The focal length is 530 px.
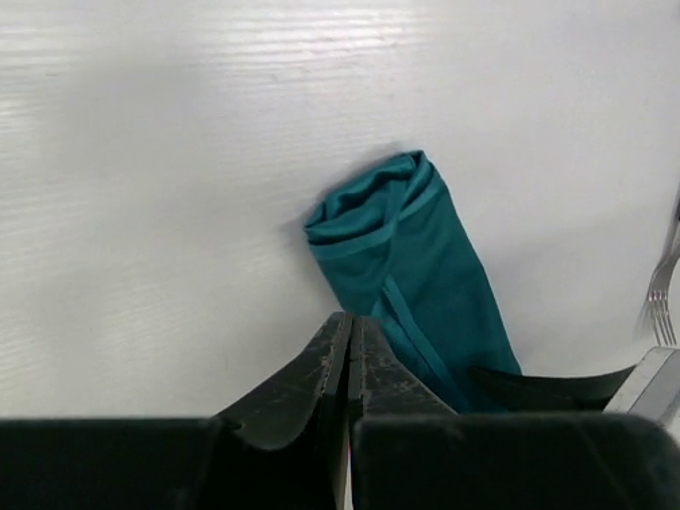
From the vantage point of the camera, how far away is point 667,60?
35.5 cm

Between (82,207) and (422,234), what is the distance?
16.7cm

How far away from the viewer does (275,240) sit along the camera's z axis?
27.3 centimetres

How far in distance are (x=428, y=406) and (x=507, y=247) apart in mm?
276

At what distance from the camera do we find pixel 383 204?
272mm

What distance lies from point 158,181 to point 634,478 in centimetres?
24.0

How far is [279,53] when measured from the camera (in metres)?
0.25

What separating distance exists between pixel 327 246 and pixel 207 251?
5.8cm

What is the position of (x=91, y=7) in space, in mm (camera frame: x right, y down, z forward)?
(-99, -99, 217)

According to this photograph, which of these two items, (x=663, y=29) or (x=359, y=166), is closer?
(x=359, y=166)

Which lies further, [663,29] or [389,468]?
[663,29]

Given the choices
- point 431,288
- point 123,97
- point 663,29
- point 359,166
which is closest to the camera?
point 123,97

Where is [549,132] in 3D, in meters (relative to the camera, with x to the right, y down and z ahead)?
(0.133, -0.078, 0.328)

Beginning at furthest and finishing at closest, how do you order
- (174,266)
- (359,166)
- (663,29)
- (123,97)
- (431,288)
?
1. (663,29)
2. (431,288)
3. (359,166)
4. (174,266)
5. (123,97)

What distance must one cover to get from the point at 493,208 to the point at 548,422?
1.005ft

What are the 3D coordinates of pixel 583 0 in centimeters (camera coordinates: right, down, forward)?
(14.8, -15.5, 31.3)

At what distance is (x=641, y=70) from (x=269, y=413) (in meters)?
0.38

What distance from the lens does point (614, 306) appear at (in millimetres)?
399

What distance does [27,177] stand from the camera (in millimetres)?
223

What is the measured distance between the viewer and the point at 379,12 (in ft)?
0.87

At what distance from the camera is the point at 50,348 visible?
242 millimetres

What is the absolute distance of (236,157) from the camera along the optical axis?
0.835 feet
